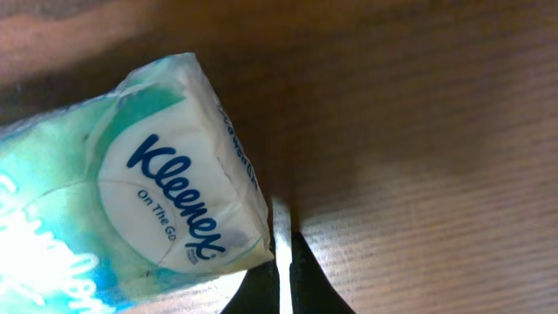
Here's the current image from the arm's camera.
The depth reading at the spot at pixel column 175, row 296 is 10.6 centimeters.
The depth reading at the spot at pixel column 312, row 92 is 8.0 centimeters.
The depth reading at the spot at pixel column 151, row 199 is 5.7 centimeters.
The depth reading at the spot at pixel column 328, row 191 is 9.2 centimeters.
